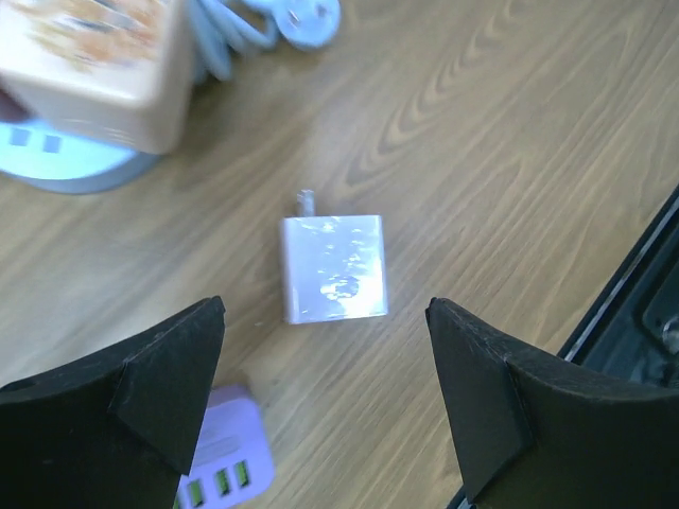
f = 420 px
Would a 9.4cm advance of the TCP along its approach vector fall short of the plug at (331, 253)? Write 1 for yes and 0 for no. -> 0
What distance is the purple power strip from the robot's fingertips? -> 10.6cm
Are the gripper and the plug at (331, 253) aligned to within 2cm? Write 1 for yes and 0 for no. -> 0
